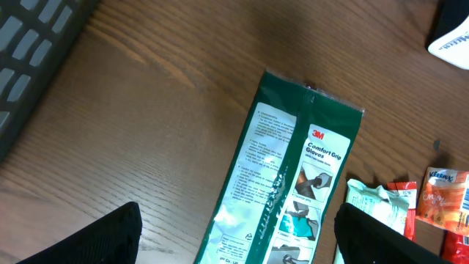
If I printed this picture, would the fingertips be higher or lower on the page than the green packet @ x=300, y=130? lower
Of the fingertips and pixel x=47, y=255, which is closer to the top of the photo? the fingertips
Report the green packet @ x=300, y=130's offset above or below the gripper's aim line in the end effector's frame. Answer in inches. 2.1 down
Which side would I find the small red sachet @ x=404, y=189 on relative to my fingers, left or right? right
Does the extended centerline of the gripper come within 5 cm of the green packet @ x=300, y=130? nope
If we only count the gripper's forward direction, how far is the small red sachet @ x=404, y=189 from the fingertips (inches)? 6.8
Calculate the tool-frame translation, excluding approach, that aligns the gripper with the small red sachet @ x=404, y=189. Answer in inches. 8.7 right; 5.2 down
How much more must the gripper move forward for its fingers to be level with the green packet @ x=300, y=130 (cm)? 18.9
